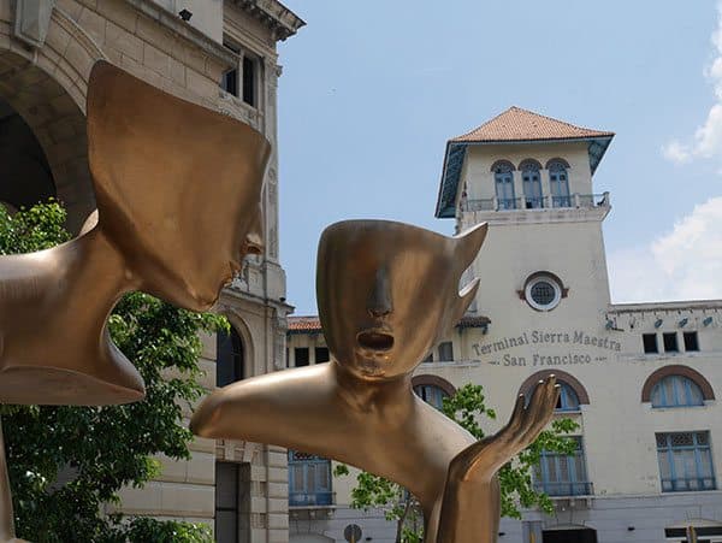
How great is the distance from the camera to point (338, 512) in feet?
94.5

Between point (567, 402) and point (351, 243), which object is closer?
point (351, 243)

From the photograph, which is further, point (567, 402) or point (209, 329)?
point (567, 402)

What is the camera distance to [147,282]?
96.7 inches

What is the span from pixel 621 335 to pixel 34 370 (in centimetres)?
2834

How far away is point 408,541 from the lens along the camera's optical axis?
1822cm

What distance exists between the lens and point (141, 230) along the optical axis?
2352mm

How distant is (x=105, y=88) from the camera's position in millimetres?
2150

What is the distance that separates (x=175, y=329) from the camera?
761cm

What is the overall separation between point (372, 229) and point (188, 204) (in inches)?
35.8

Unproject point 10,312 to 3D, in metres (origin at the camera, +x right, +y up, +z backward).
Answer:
(-0.94, -0.11, -2.37)

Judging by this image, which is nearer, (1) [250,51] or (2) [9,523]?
(2) [9,523]

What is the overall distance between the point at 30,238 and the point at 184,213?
496 cm

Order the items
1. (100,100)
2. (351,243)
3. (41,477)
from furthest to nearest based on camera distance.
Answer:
1. (41,477)
2. (351,243)
3. (100,100)

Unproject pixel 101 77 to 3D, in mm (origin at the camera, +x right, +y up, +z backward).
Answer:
(-628, 469, -2131)

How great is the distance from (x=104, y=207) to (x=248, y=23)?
58.8 ft

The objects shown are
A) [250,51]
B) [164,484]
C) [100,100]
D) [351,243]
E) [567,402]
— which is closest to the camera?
[100,100]

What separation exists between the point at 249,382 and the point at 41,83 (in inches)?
309

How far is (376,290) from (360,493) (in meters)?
15.6

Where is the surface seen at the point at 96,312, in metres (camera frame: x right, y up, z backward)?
(-0.75, -0.12, -2.51)

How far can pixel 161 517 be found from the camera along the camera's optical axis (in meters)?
10.6

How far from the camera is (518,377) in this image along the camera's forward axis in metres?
29.1

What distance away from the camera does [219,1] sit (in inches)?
530
